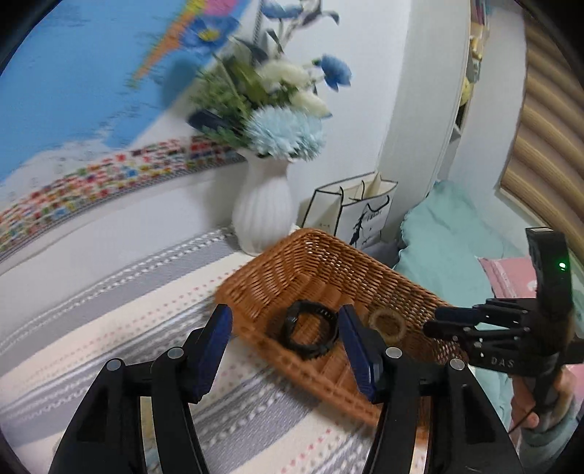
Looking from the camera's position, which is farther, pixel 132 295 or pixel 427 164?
pixel 427 164

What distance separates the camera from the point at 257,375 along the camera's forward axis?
0.717 ft

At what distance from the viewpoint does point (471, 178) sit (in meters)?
0.89

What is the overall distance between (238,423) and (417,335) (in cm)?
25.3

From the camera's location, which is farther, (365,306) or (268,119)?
(365,306)

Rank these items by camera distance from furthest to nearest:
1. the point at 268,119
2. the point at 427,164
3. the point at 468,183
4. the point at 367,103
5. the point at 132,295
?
the point at 468,183, the point at 427,164, the point at 367,103, the point at 132,295, the point at 268,119

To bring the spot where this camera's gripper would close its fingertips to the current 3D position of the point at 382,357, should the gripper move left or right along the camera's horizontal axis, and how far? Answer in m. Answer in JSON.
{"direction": "right", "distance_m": 0.036}

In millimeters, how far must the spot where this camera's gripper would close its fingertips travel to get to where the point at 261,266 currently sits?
132

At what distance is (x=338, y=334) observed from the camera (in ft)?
0.74

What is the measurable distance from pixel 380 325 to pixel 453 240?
47.7cm

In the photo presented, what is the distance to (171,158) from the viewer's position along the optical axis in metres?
0.26

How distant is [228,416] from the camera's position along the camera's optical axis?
6.99 inches

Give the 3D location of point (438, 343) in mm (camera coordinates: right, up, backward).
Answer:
(205, -128, -237)

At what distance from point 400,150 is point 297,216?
17.42 inches

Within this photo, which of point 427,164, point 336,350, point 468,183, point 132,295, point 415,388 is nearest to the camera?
point 415,388

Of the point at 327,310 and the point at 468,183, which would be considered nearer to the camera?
the point at 327,310

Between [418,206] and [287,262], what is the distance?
22.02 inches

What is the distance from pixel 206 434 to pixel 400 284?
292 mm

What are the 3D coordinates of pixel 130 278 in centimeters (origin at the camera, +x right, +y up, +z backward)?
(-22.9, -4.2, -27.1)

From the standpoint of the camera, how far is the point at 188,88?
0.21 m

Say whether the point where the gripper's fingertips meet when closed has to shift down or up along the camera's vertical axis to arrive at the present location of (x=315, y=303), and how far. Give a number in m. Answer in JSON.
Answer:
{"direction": "down", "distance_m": 0.026}

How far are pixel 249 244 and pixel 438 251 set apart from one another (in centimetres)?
41.1

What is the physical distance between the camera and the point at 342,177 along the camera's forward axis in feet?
1.93

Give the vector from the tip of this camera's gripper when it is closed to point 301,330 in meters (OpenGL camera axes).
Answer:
(0.017, -0.059, -0.121)

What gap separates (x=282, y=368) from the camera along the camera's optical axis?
0.569 feet

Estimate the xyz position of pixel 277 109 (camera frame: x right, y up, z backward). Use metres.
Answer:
(-0.011, 0.154, -0.214)

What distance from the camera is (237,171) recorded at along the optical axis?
13.87 inches
